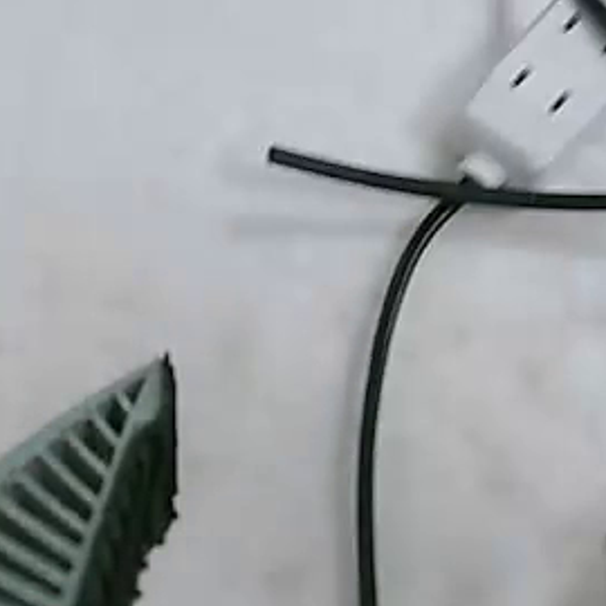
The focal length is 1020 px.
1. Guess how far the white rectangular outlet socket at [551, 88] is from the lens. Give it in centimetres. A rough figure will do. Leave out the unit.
24
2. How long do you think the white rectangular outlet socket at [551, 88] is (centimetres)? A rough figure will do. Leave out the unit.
4
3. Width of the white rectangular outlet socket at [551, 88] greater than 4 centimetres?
No
